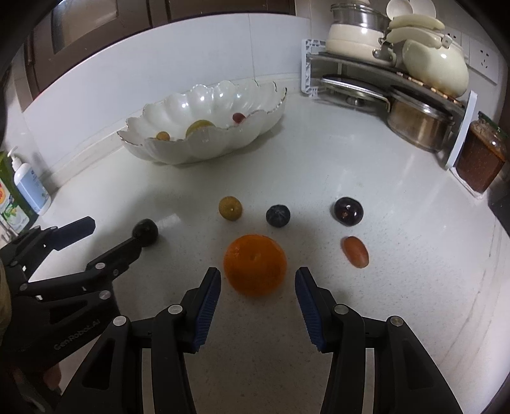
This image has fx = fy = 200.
Question: To bring the dark berry at (x=279, y=214) over to the white scalloped bowl at (x=261, y=102), does the robot need to move it down or up in the image?
Answer: Up

Question: Tell me whether the dark berry at (x=279, y=214) has to head closer to the camera or farther from the camera to reach the white scalloped bowl at (x=261, y=102).
Answer: Farther

Question: Does the dark berry at (x=279, y=214) span more than 40 mm in width? (Y/N)
Answer: N

